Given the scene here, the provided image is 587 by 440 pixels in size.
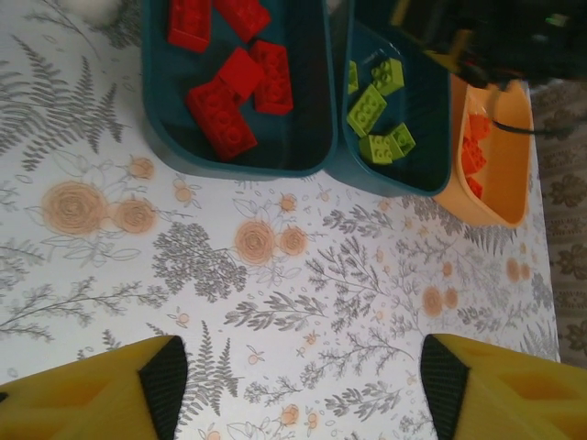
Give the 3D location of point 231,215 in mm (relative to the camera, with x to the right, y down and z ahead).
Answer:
(-59, -4, 325)

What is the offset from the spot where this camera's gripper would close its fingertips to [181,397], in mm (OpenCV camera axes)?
(-32, 12, -2)

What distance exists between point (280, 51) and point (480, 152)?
0.35 meters

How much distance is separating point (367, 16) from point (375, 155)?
185 mm

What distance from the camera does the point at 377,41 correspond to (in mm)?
470

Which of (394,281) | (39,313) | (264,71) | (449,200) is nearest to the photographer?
(39,313)

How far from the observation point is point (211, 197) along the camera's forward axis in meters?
0.32

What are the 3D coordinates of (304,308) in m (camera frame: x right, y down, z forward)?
(0.007, 0.086, 0.351)

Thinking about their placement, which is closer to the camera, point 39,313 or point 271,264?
point 39,313

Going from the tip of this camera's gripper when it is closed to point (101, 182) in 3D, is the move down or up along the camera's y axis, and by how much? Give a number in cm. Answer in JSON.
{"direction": "up", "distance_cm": 6.3}

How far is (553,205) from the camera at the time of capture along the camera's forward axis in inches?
28.43

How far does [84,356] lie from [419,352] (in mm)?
355

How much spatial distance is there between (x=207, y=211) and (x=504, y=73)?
0.908 ft

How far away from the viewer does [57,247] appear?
0.25m

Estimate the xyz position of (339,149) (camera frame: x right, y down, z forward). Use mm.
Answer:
(41, -67, 338)

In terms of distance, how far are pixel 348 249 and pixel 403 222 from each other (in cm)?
9.9

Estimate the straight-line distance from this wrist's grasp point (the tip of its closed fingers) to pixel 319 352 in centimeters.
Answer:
27.8

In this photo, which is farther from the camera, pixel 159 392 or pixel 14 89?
pixel 14 89

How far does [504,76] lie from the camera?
30.0 cm

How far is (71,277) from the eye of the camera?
0.25m

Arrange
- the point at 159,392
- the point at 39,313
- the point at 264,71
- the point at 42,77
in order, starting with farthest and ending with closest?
1. the point at 264,71
2. the point at 42,77
3. the point at 39,313
4. the point at 159,392

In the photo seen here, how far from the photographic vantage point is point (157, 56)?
30.4 cm

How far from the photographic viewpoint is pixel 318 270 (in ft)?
1.21

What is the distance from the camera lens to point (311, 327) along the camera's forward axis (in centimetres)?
35.2

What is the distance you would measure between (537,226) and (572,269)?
12.6cm

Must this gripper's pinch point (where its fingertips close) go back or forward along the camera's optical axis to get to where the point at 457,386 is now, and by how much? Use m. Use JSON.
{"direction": "back", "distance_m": 0.019}
